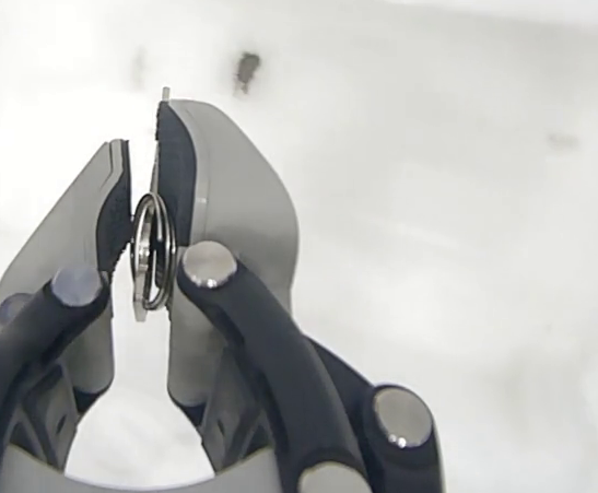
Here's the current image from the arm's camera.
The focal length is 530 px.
**Question:** I'd like to know which is nearer the camera: pixel (x=484, y=432) or pixel (x=589, y=302).
**Answer:** For pixel (x=484, y=432) versus pixel (x=589, y=302), closer to the camera is pixel (x=589, y=302).

**Question:** I'd like to know which is nearer the camera: pixel (x=437, y=347) or pixel (x=236, y=248).
**Answer:** For pixel (x=437, y=347) versus pixel (x=236, y=248), closer to the camera is pixel (x=236, y=248).

**Question:** I'd like to know which is nearer the camera: pixel (x=253, y=45) or pixel (x=214, y=220).
**Answer:** For pixel (x=253, y=45) versus pixel (x=214, y=220), closer to the camera is pixel (x=214, y=220).

**Question:** From this vantage point, how far off is pixel (x=27, y=359)? [centimeters]
**Answer:** The camera's distance to pixel (x=27, y=359) comes out to 7.2 centimeters.

**Question:** Pixel (x=253, y=45) is how far from pixel (x=214, y=220)? [centimeters]
**Answer:** The distance of pixel (x=214, y=220) from pixel (x=253, y=45) is about 8.9 centimeters.

